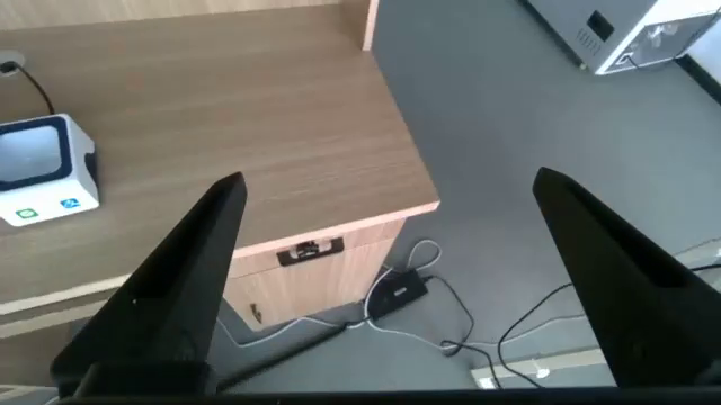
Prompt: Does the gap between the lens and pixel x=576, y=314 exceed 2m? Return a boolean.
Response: False

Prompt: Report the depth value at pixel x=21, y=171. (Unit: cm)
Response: Roughly 41.4cm

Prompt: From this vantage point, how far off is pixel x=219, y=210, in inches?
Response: Roughly 3.9in

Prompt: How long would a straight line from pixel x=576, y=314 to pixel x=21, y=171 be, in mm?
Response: Roughly 1497mm

